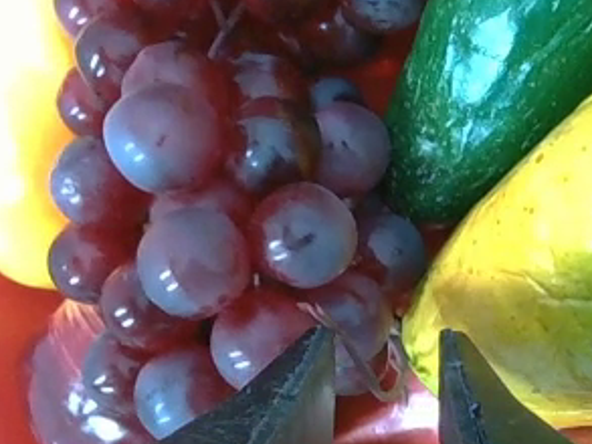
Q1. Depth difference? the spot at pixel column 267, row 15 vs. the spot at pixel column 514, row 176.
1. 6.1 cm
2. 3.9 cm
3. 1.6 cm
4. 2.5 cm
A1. 2.

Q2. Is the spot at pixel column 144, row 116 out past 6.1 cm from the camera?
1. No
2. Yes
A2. 2.

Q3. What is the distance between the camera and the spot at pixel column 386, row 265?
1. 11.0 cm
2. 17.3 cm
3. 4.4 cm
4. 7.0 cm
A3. 2.

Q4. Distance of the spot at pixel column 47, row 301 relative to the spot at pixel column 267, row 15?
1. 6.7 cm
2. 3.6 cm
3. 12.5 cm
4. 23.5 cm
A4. 3.

